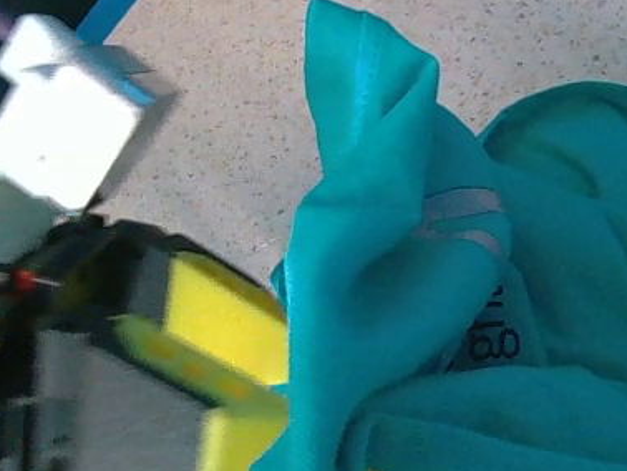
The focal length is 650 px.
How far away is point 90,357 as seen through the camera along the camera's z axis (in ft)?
0.512

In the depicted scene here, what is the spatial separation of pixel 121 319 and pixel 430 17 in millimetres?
298

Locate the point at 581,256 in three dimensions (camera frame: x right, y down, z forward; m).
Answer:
(0.111, 0.009, 0.267)

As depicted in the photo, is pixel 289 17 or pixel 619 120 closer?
pixel 619 120

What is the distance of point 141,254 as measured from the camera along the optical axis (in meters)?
0.228

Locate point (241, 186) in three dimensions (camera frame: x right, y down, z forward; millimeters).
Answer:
(-47, -32, 425)

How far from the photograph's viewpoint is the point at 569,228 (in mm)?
273

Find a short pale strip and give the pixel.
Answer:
(456, 209)

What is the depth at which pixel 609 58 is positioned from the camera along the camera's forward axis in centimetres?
32.4

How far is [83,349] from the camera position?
0.511 feet

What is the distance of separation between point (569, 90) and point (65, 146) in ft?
0.787

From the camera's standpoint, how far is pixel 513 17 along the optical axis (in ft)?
1.198

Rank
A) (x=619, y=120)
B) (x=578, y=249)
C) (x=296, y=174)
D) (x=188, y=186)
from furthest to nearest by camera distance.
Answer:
(x=188, y=186), (x=296, y=174), (x=619, y=120), (x=578, y=249)

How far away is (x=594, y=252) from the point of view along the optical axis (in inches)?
10.48

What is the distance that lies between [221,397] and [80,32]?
1.893ft

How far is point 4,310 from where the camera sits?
0.176 m

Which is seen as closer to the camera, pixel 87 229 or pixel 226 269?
pixel 87 229

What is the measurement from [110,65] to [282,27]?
31.6 centimetres
